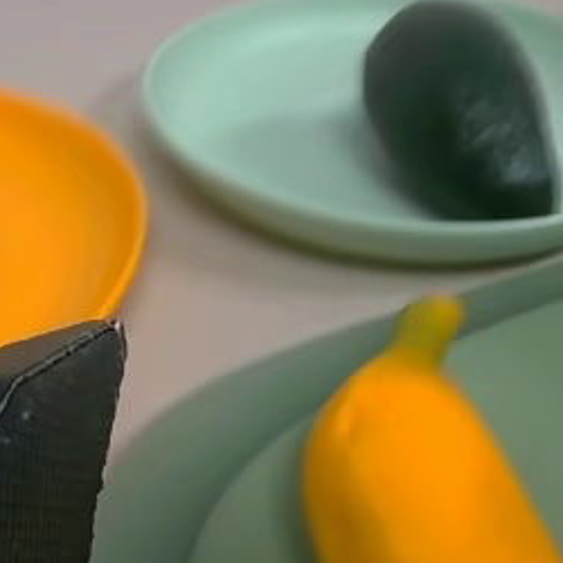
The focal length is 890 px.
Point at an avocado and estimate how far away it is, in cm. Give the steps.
Pixel: (451, 93)
Edge pixels: (377, 133), (537, 95)
Size in pixels = sqrt((537 - 377)**2 + (133 - 95)**2) = 164 px
Actual size ~ 5.2 cm
Distance from the camera = focal length * actual size / size in pixels = 890 * 5.2 / 164 = 28.2 cm
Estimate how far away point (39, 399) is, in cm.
7.7
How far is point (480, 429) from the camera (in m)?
0.17
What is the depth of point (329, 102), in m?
0.34
